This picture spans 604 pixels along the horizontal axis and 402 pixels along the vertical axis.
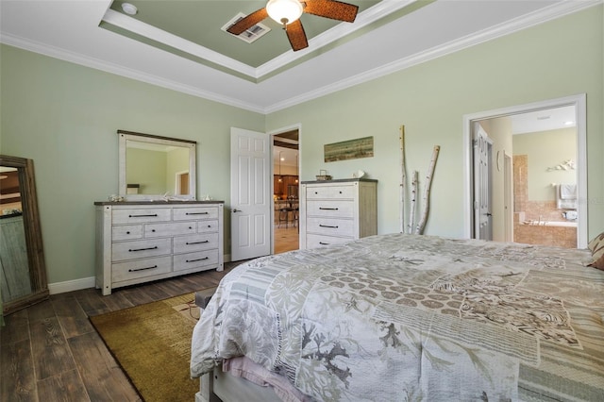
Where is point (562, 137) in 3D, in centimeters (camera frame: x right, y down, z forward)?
(533, -131, 565)

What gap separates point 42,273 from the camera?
291cm

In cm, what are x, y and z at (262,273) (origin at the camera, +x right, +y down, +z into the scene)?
(-15, 28, 107)

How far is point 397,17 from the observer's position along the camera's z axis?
8.38 ft

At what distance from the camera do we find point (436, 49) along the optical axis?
306 cm

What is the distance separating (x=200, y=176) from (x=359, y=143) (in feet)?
8.03

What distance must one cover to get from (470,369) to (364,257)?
77cm

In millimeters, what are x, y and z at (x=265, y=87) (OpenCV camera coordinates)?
(-550, -1721, 4172)

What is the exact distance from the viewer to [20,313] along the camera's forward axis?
2.52 metres

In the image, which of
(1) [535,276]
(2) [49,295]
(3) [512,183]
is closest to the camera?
(1) [535,276]

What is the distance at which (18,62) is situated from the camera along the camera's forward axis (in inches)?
113

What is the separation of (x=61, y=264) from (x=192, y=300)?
1632mm

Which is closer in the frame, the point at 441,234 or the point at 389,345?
the point at 389,345

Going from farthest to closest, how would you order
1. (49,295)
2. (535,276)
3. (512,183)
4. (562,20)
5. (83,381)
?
(512,183)
(49,295)
(562,20)
(83,381)
(535,276)

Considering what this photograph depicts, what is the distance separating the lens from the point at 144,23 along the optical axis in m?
2.86

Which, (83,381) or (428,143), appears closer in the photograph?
(83,381)

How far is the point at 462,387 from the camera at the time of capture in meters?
0.55

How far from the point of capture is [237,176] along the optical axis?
15.1 ft

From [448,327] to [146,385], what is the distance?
5.67 ft

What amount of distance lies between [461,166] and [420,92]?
1014mm

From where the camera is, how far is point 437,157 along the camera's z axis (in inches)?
123

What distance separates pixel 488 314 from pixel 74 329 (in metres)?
2.87

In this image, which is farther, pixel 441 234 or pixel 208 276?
pixel 208 276
